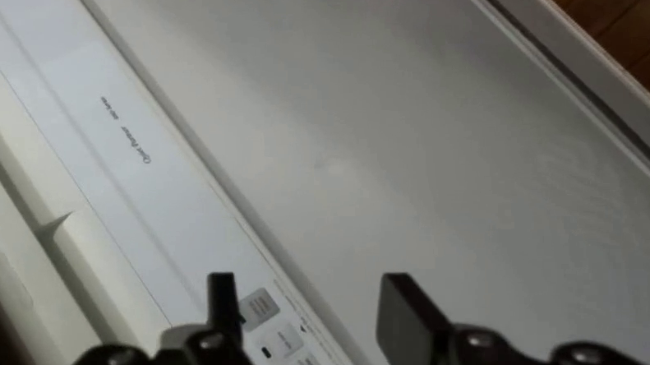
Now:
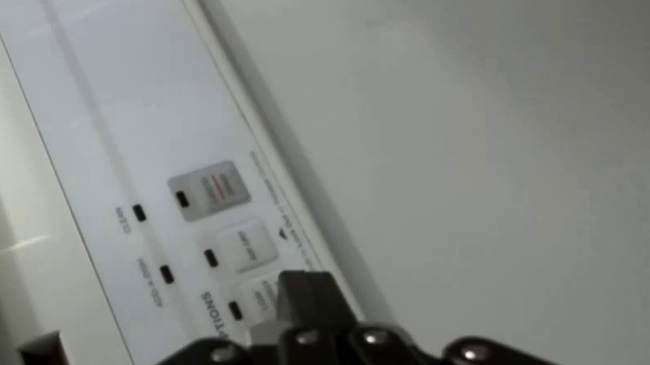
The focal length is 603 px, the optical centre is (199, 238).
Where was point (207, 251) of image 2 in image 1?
[263, 348]
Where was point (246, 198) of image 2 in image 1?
[277, 310]
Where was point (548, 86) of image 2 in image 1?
[439, 184]
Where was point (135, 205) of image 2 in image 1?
hidden
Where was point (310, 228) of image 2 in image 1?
[317, 322]
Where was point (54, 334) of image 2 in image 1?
out of view
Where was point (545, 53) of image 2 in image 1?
[433, 159]
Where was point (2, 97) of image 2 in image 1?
[121, 271]
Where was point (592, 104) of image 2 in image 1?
[469, 190]
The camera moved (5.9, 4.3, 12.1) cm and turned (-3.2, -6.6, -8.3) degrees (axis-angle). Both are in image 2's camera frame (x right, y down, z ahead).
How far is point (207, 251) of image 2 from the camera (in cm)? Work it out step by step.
Same point in image 1: (263, 348)
Lens distortion: small
Without the rotation = (263, 348) rotated by (3.2, 6.6, 8.3) degrees = (319, 328)
Parallax in x = 319 − 207 = 112 px
Pixels from centre = 319 − 199 = 120 px
Depth = (focal length × move right − pixels from centre × move ahead) ÷ parallax = (603 × 5.9 − 120 × 12.1) ÷ 112 = (3557.7 − 1452) ÷ 112 = 2105.7 ÷ 112 = 18.8 cm
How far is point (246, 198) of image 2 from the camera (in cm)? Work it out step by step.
Same point in image 1: (277, 310)
Lens distortion: small
Without the rotation = (277, 310) rotated by (3.2, 6.6, 8.3) degrees = (339, 293)
Parallax in y = 293 − 198 = 95 px
Pixels from centre = 293 − 238 = 55 px
Depth = (focal length × move down − pixels from centre × move ahead) ÷ parallax = (603 × 4.3 − 55 × 12.1) ÷ 95 = (2592.9 − 665.5) ÷ 95 = 1927.4 ÷ 95 = 20.3 cm
